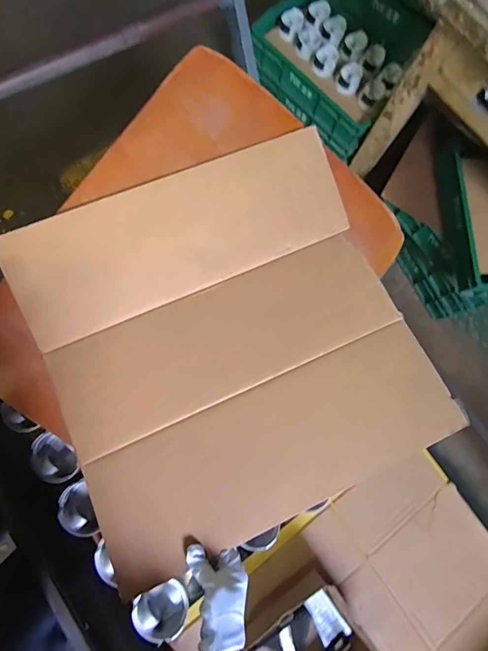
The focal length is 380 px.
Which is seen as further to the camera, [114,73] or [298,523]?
[114,73]

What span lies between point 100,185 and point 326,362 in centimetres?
46.8

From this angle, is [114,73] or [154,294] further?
[114,73]

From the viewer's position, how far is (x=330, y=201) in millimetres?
673

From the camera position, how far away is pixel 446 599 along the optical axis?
0.777 m

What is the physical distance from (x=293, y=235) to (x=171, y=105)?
292 mm

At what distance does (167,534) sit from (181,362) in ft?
0.831

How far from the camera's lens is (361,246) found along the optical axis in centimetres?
70.6

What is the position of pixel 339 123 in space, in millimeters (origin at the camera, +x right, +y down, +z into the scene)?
(299, -632, 1176)

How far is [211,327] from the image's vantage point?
639 millimetres

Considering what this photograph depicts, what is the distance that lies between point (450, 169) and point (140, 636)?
57.50 inches

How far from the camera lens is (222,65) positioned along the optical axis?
61.9 cm

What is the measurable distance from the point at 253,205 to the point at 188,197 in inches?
4.48

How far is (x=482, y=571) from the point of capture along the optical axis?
2.622ft

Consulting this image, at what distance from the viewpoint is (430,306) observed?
1433mm

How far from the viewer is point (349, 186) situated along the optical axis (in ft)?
2.291

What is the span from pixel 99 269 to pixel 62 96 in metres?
1.316

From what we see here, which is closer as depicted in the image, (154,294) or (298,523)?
(154,294)

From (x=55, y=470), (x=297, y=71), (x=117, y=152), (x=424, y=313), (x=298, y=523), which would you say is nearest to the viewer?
(x=117, y=152)

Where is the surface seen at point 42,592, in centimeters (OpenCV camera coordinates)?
(-27.4, 36.2, 51.2)

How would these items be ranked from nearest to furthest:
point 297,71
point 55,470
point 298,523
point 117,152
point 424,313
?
point 117,152, point 55,470, point 298,523, point 297,71, point 424,313

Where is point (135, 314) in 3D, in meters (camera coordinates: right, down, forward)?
(-0.183, -0.018, 0.632)

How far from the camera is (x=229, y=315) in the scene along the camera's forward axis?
2.116ft
